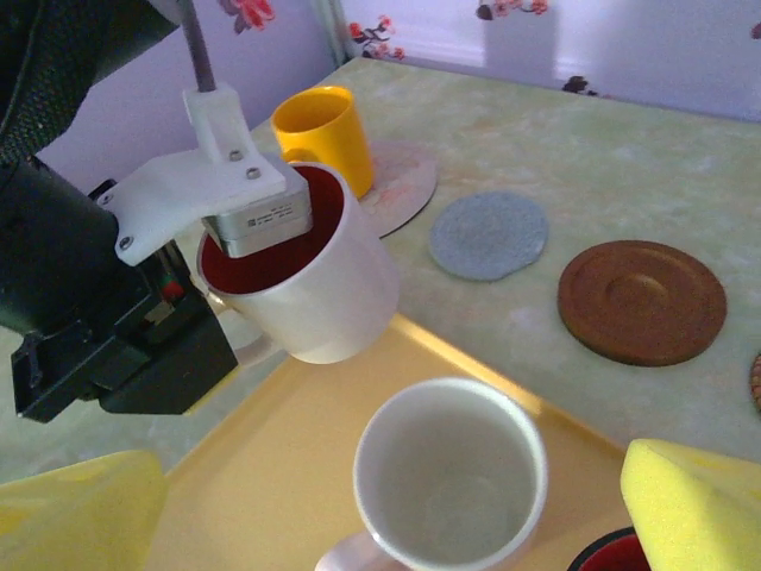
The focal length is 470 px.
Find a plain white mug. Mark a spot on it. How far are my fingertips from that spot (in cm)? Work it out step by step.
Where the fingertips would meet: at (392, 467), depth ≈ 9.3 cm
Plain white mug: at (451, 477), depth ≈ 28.0 cm
Ahead = object depth - fingertip depth = 28.0 - 9.3 = 18.7 cm
Right of the fingertips ≈ 3.9 cm
Down from the fingertips ≈ 8.0 cm
Straight-line distance = sqrt(ahead^2 + right^2 + down^2) = sqrt(18.7^2 + 3.9^2 + 8.0^2) = 20.7 cm
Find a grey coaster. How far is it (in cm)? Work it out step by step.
Location: (488, 233)
Edge pixels: (429, 236), (547, 236)
Apparent size = 547 - 429 = 118 px
Real size ≈ 10.3 cm
Depth = focal length * real size / apparent size = 470 * 10.3 / 118 = 41.0 cm
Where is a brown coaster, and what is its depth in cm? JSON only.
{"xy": [642, 301], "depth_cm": 33.3}
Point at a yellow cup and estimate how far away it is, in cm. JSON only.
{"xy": [319, 130], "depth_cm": 40.9}
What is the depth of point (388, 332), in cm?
36.8
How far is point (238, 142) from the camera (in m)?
0.200
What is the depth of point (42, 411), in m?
0.157
